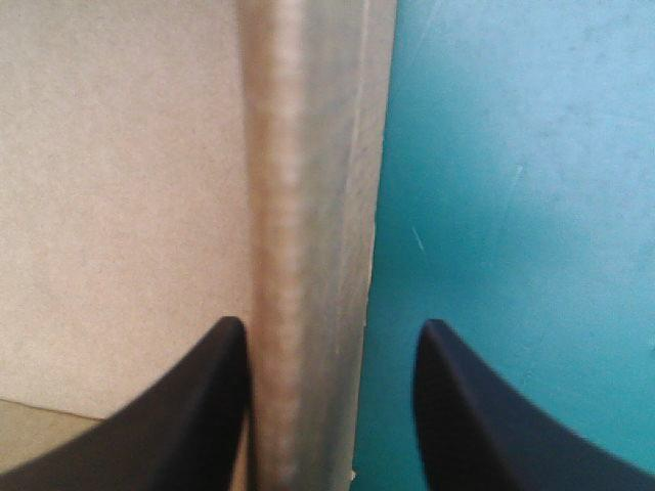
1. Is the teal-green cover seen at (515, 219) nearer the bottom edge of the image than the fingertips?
No.
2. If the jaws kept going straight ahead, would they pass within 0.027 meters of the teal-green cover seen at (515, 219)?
No
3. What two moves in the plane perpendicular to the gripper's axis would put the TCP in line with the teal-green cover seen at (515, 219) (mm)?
Go 53 millimeters to the right and 22 millimeters up.
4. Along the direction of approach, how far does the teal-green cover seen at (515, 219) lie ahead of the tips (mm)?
35 millimeters more.
